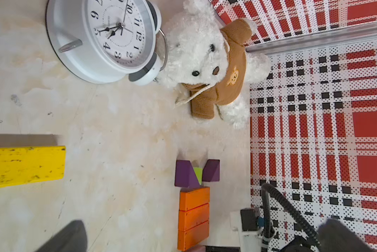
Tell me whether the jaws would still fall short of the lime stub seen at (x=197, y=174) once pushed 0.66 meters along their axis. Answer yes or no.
no
